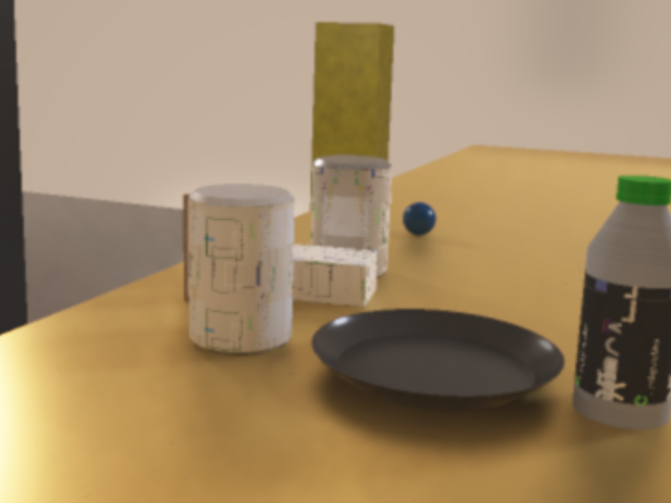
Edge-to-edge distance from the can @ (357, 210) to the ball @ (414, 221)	0.15 m
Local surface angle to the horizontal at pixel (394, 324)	40 deg
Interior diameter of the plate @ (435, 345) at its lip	0.16 m
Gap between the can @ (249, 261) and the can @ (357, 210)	0.14 m
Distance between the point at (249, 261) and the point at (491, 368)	0.18 m
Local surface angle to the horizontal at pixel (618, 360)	90 deg
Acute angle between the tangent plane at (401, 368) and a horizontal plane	0 deg
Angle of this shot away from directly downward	77 deg
